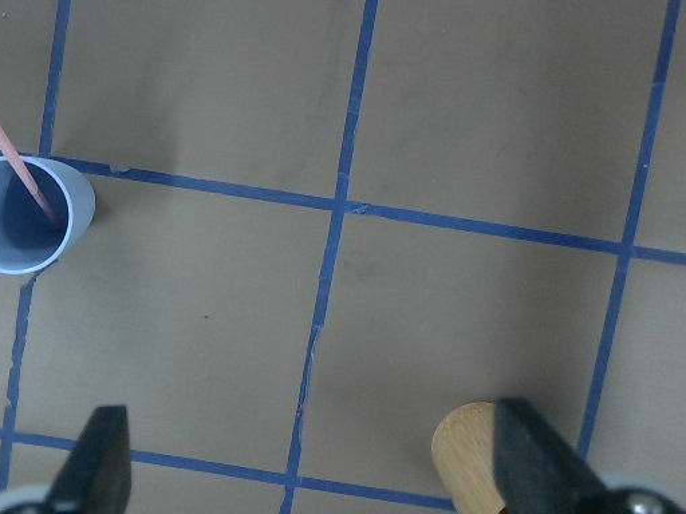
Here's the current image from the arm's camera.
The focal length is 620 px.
Q1. sideways offset the light-blue plastic cup vs gripper
Answer in centimetres. Positive means right.
A1. -20.3

Q2. How far must you still advance to be level with the light-blue plastic cup? Answer in centimetres.
A2. 30.2

